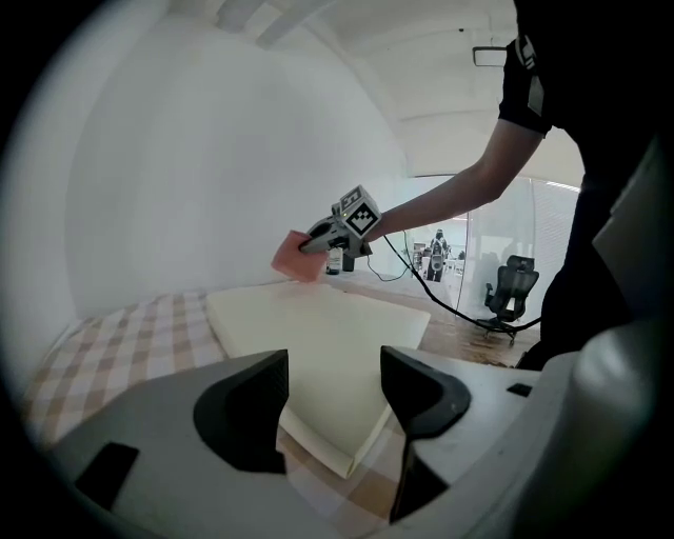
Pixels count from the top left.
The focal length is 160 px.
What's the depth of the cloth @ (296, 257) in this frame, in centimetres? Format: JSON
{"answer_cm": 37.0}
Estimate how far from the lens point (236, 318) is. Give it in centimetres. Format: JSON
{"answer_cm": 18.7}
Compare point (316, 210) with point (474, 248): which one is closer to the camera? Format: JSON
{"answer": "point (316, 210)"}
